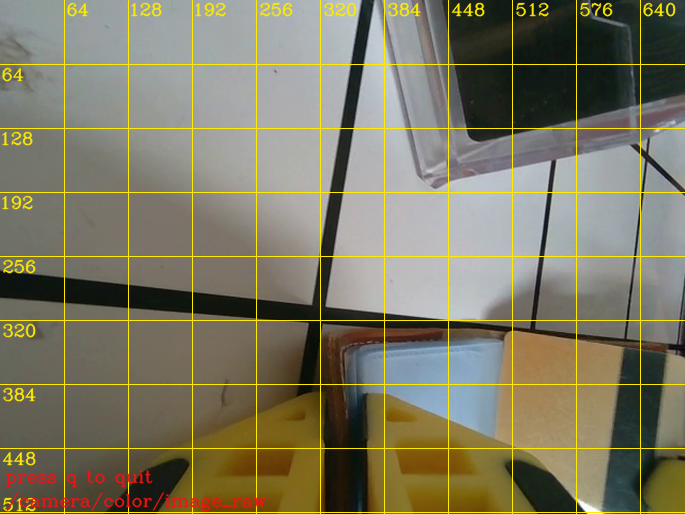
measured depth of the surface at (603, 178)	19 cm
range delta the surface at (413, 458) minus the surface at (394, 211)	-4 cm
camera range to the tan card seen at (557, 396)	13 cm
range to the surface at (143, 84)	7 cm
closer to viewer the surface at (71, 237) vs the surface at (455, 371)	the surface at (71, 237)
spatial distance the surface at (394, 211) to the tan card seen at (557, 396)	8 cm
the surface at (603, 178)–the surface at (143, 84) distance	19 cm
